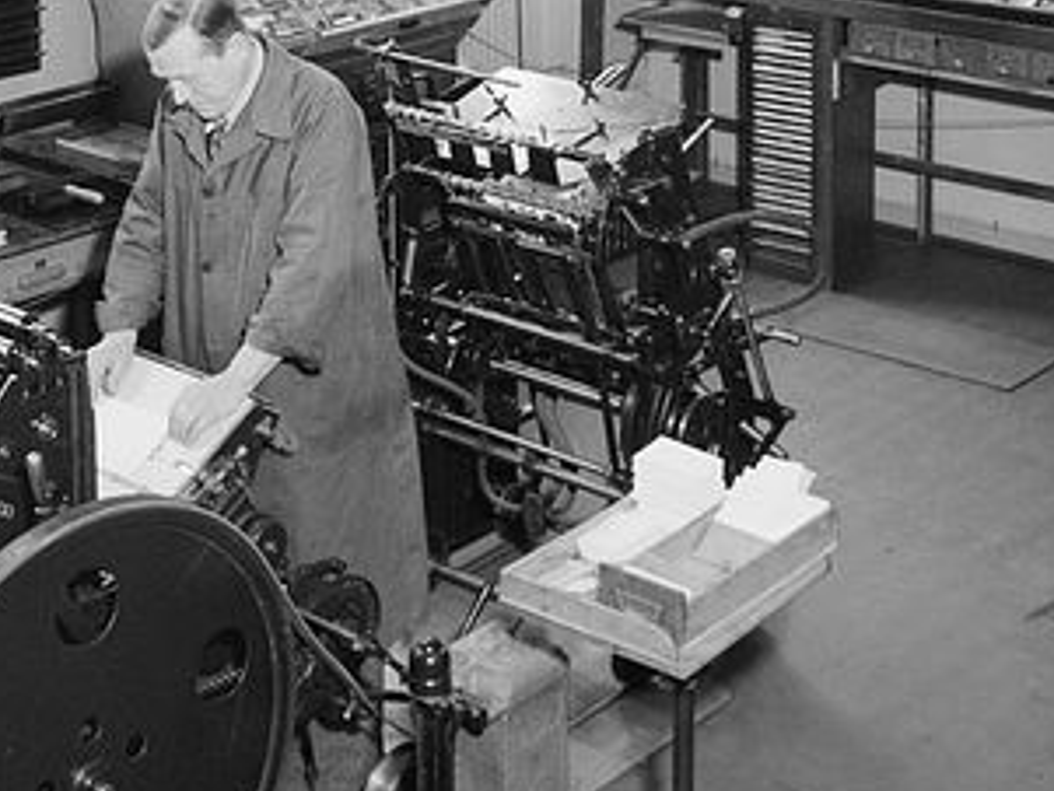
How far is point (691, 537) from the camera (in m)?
3.60
